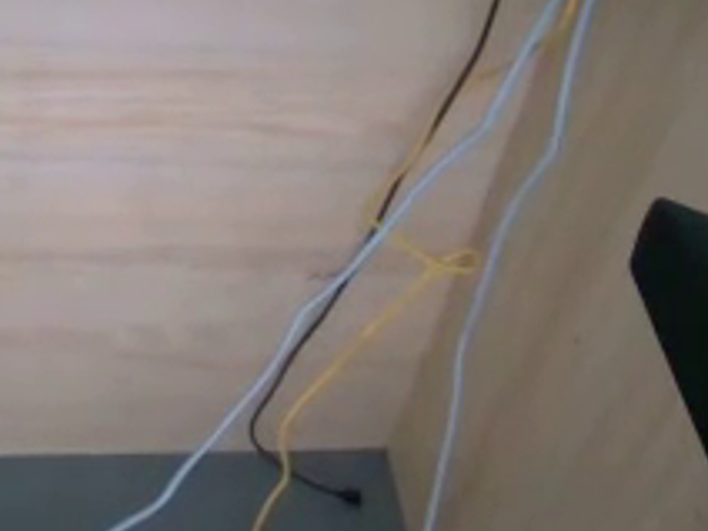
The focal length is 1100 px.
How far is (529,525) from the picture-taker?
0.947 metres

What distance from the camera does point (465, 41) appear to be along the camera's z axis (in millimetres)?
878

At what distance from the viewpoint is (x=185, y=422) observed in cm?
116.2

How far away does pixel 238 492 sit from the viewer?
1164 millimetres

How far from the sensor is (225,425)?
3.808 feet

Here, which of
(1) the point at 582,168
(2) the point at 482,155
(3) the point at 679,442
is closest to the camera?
(3) the point at 679,442

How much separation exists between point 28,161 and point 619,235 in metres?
0.454

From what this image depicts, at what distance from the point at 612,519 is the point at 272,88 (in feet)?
1.329

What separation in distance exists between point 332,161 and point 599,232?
0.744 feet

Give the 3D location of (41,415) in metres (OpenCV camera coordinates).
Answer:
(-0.325, 0.159, 1.108)

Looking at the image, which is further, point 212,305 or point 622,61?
point 212,305

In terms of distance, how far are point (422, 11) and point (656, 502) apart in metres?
0.384

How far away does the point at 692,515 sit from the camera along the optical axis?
744 millimetres

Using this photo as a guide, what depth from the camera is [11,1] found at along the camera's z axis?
30.35 inches

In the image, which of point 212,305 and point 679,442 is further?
point 212,305

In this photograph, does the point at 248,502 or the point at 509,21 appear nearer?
the point at 509,21

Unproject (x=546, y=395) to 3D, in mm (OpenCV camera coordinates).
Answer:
(146, 105, 914)

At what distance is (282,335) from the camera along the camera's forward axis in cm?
109.1

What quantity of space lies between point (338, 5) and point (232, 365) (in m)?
0.420

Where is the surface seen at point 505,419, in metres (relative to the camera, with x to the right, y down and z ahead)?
(0.124, 0.134, 0.983)

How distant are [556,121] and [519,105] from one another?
0.147ft

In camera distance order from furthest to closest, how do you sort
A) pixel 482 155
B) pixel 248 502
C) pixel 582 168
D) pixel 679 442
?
pixel 248 502 > pixel 482 155 > pixel 582 168 > pixel 679 442

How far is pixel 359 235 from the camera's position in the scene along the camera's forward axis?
3.314 feet
